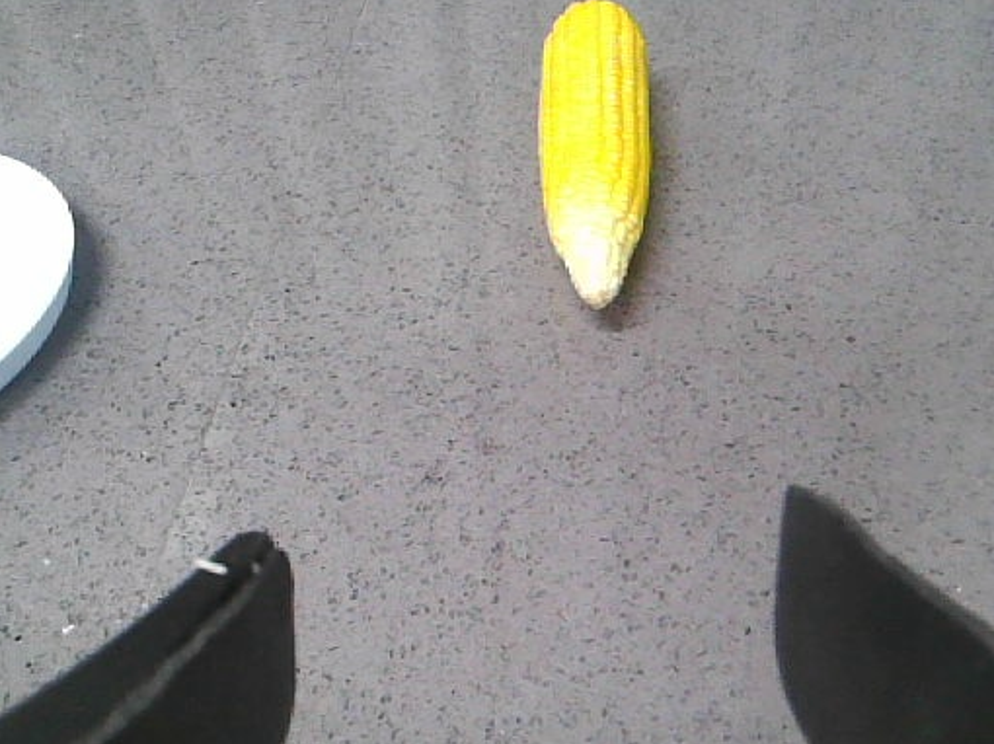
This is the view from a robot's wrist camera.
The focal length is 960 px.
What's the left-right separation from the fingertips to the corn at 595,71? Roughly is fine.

1 inch to the right

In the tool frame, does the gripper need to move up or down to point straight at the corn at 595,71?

up

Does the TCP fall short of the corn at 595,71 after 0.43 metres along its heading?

nope

